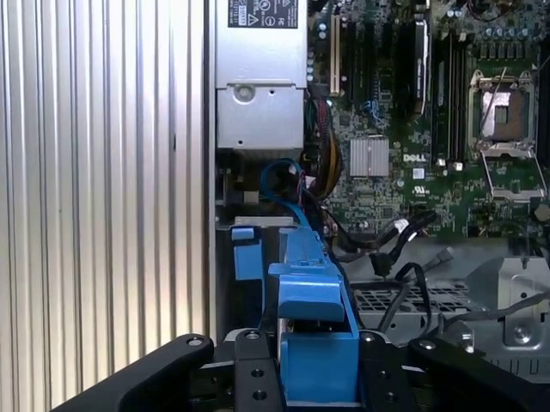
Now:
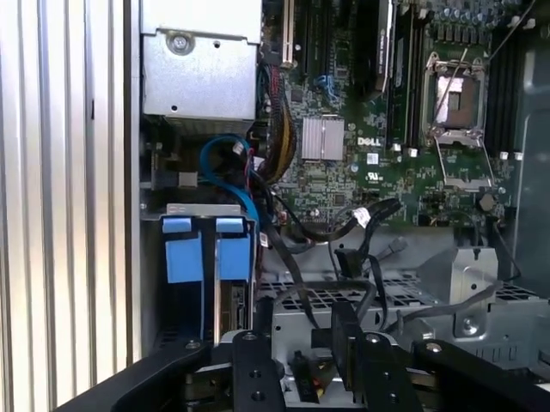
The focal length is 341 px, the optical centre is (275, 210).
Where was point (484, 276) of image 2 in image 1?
[534, 285]
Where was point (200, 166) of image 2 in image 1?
[261, 185]
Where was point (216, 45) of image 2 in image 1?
[272, 92]
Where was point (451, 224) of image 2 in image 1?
[504, 235]
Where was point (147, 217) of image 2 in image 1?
[220, 227]
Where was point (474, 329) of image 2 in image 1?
[527, 338]
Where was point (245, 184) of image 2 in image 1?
[298, 200]
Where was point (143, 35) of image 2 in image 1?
[217, 89]
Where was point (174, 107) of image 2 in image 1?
[240, 142]
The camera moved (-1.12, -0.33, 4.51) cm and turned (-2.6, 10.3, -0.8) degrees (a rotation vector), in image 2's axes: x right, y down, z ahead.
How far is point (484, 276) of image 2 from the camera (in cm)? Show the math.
In image 1: (534, 285)
Lens distortion: small
With the camera's turn undone = (534, 285) rotated by (2.6, -10.3, 0.8) degrees = (446, 265)
Parallax in x = 446 - 484 = -38 px
Pixels from centre = 446 - 275 = 171 px
Depth = (focal length * move right - pixels from centre * move ahead) / parallax = (341 * (-1.12) - 171 * 4.51) / (-38) = (-381.92 - 771.21) / (-38) = -1153.13 / (-38) = 30.3 cm
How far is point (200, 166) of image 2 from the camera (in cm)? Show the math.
In image 1: (261, 185)
Lens distortion: small
With the camera's turn undone = (261, 185) rotated by (2.6, -10.3, 0.8) degrees = (199, 168)
Parallax in y = 168 - 166 = 2 px, too small to triangulate
Depth ~ 26.6 cm
